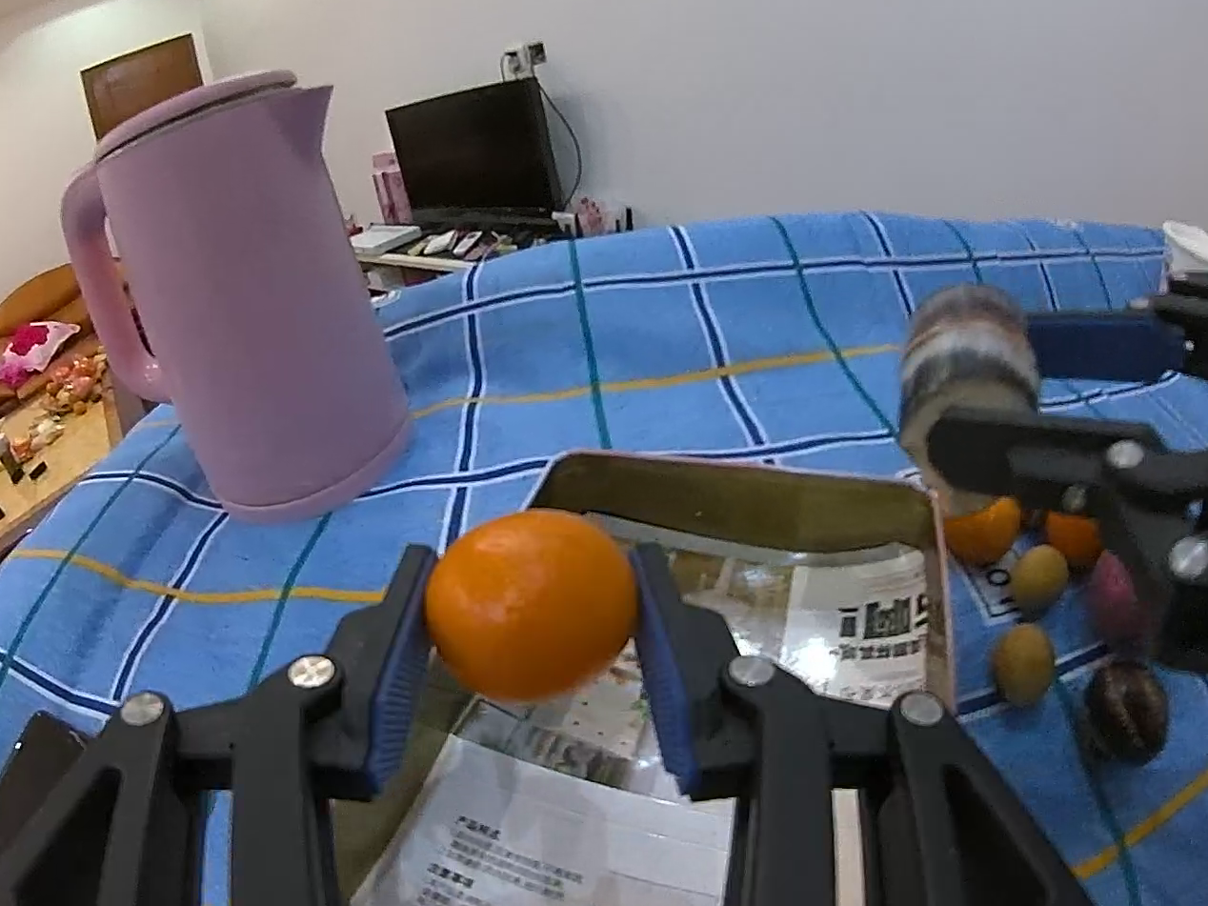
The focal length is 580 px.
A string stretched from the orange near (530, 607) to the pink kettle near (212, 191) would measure 23.3 centimetres.
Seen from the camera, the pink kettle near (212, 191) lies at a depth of 21.9 centimetres.
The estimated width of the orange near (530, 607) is 3.7 centimetres.
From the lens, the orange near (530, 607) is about 9.1 centimetres away.
